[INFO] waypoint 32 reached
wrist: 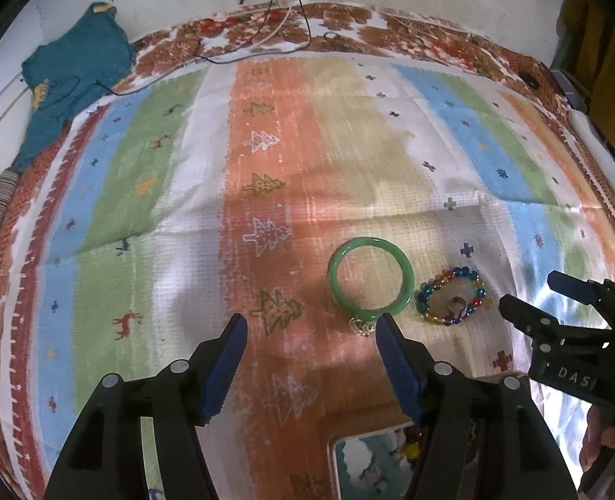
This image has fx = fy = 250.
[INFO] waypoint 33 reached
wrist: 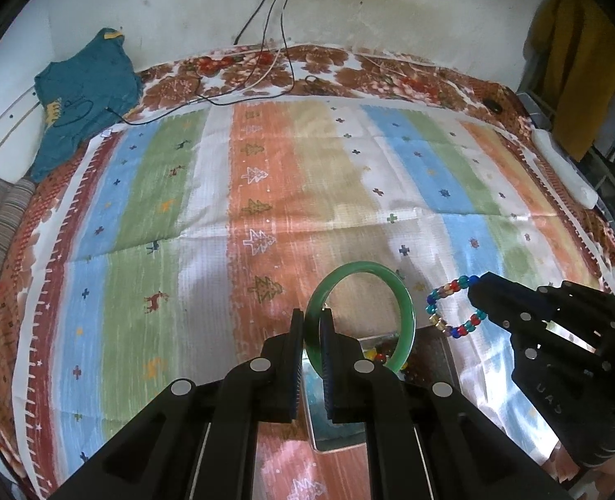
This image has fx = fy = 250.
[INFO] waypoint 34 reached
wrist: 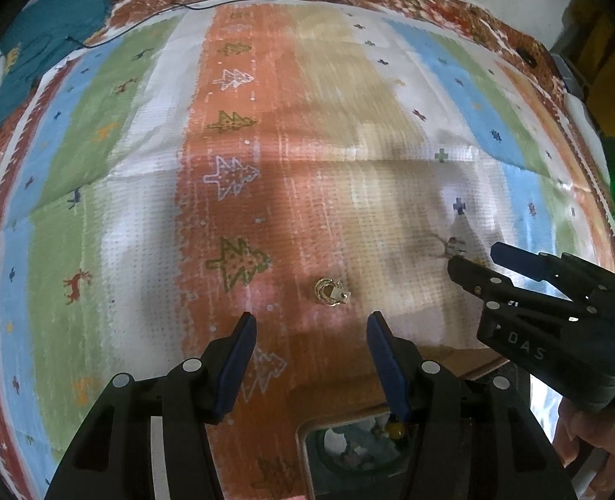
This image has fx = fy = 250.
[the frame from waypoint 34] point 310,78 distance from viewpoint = 22.6 centimeters.
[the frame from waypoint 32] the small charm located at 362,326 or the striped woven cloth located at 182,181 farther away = The striped woven cloth.
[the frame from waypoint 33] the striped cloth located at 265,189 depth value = 37.7 centimeters.
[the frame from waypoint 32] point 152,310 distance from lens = 18.2 centimeters.
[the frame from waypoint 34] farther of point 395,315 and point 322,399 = Point 395,315.
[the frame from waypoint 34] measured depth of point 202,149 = 18.1 centimeters.
